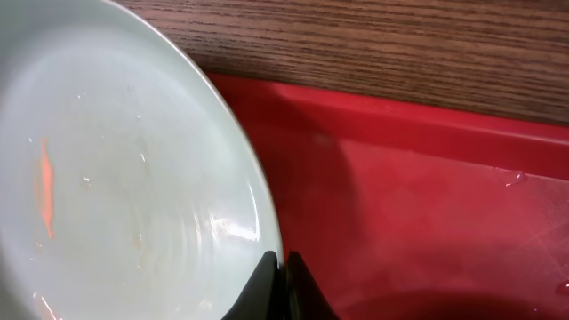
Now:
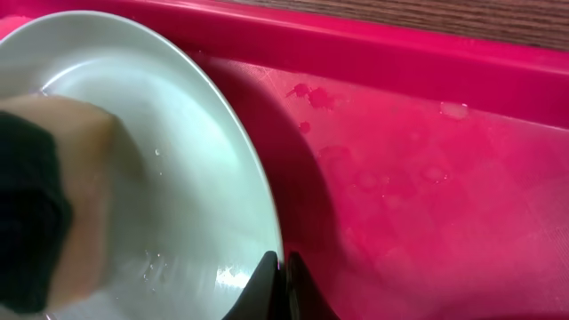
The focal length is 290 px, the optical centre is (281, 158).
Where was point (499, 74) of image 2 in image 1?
[337, 113]
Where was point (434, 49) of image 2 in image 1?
[288, 97]
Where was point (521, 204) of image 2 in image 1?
[376, 209]
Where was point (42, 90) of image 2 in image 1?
out of view
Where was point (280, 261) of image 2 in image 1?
on the gripper
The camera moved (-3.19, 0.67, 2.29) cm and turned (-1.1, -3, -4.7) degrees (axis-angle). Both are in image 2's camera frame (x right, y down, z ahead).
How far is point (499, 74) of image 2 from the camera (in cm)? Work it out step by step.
Same point in image 1: (337, 113)
Lens distortion: small
Corrected for the turn = (337, 113) rotated by (1.1, 3, 4.7) degrees = (357, 112)
Shift in x = 357 - 499 = -142 px
Pixels from centre = 357 - 281 = 76 px
Depth = (focal length * move right - pixels from centre * move ahead) / shift = (290 * (-3.19) - 76 * 2.29) / (-142) = (-925.1 - 174.04) / (-142) = -1099.14 / (-142) = 7.7 cm
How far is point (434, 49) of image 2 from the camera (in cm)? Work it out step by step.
Same point in image 1: (288, 97)
Lens distortion: small
Corrected for the turn = (288, 97) rotated by (1.1, 3, 4.7) degrees = (309, 92)
Shift in x = 309 - 434 = -125 px
Pixels from centre = 309 - 281 = 28 px
Depth = (focal length * move right - pixels from centre * move ahead) / shift = (290 * (-3.19) - 28 * 2.29) / (-125) = (-925.1 - 64.12) / (-125) = -989.22 / (-125) = 7.9 cm
